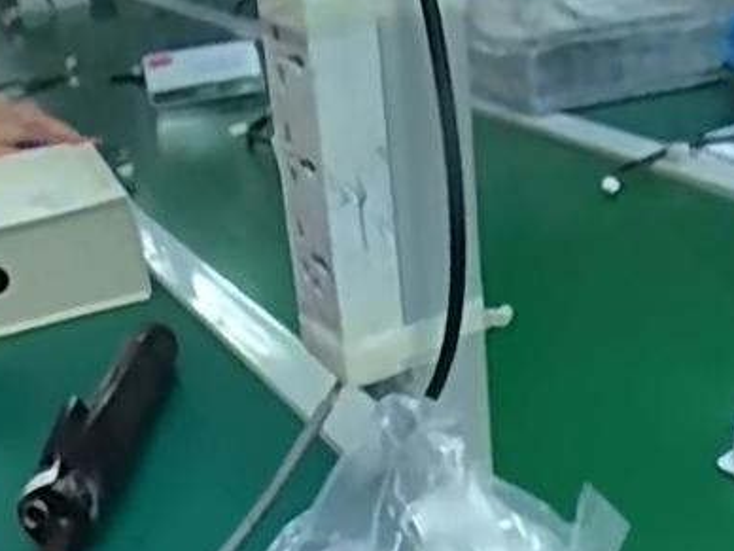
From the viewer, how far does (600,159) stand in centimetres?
117.5

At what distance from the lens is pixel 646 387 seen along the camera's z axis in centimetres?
121.4

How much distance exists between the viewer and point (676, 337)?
1.182 m

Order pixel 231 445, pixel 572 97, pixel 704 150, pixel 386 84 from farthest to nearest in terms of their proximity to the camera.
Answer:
pixel 572 97 → pixel 704 150 → pixel 231 445 → pixel 386 84

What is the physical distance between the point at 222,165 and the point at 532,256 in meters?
0.492

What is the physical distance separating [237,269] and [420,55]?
0.870m

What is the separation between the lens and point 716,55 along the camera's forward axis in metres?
1.284

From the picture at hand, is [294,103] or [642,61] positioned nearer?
[294,103]

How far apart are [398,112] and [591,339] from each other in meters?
0.797

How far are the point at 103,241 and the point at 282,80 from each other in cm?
40.6

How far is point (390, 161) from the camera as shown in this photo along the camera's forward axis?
18.75 inches

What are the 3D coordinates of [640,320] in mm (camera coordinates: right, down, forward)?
(291, 48, 1206)

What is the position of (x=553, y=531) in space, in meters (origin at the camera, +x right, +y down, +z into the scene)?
(0.082, 0.113, 0.498)

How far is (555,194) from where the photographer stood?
121.3cm

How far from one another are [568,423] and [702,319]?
190 mm

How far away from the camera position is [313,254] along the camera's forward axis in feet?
1.656

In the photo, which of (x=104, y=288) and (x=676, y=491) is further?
(x=676, y=491)

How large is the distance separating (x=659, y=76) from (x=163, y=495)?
75.8 centimetres

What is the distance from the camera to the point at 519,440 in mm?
1274

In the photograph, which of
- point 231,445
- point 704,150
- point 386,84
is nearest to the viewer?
point 386,84

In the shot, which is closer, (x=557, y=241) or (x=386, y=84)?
(x=386, y=84)

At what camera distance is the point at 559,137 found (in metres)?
1.168

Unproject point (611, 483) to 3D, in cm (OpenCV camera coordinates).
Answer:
(27.1, 23.0, 125.0)
